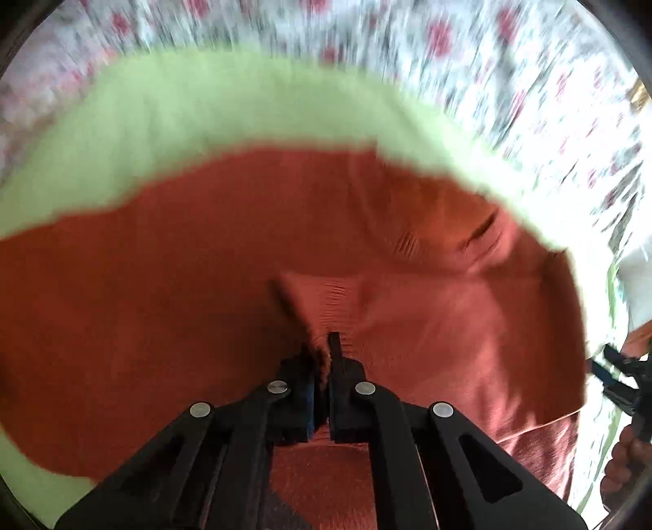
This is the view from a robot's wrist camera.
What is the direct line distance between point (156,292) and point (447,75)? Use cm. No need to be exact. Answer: 34
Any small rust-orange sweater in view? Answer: yes
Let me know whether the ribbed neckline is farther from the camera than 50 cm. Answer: no
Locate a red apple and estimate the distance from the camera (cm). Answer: red apple not visible
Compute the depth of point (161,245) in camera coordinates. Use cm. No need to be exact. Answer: 13
